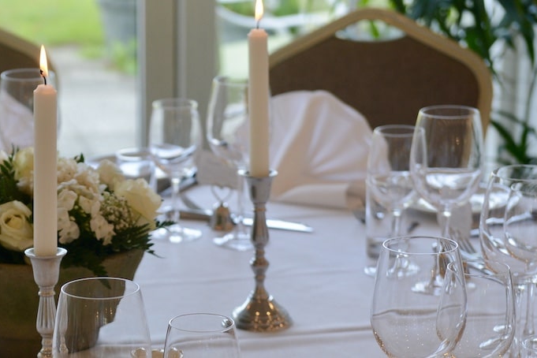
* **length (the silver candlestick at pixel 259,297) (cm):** 17
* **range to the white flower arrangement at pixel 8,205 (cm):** 167
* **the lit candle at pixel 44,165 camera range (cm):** 153
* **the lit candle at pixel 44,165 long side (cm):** 19
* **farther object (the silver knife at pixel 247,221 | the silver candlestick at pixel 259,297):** silver knife
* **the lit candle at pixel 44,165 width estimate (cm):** 2
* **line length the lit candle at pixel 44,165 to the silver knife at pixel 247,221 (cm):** 79
